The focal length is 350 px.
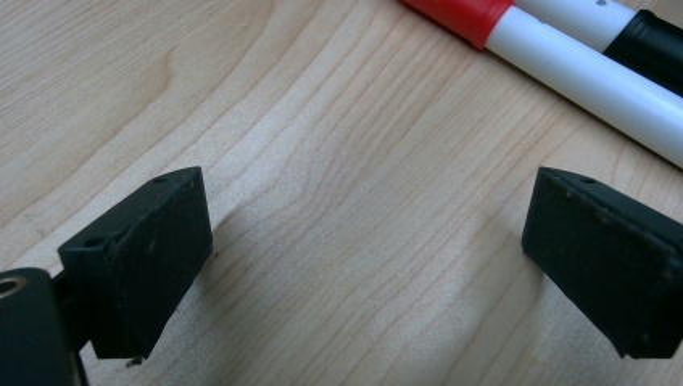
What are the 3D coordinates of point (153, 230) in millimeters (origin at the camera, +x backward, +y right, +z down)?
(-62, -33, 7)

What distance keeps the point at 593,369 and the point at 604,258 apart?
41 millimetres

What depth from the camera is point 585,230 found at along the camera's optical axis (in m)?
0.067

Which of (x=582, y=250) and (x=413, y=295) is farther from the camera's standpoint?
(x=413, y=295)

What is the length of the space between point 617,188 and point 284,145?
102 mm

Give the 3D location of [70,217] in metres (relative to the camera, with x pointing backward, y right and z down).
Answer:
(-0.100, -0.078, 0.007)

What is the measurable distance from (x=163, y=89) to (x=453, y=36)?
0.343 ft

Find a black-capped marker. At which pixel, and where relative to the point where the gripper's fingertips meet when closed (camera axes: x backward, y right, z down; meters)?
[649,31], offset (0.002, 0.087, -0.053)

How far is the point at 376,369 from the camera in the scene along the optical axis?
8.5 centimetres

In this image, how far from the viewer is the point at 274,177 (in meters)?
0.105

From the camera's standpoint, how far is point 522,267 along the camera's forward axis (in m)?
0.095

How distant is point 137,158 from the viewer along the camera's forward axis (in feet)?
0.353

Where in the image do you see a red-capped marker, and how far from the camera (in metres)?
[564, 55], 0.107 metres

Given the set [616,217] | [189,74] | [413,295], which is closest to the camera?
[616,217]

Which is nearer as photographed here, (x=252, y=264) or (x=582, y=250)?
(x=582, y=250)

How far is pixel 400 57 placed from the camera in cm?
12.4

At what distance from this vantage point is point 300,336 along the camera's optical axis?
8.8cm

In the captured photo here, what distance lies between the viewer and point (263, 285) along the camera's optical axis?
3.65 inches

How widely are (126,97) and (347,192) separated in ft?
0.268
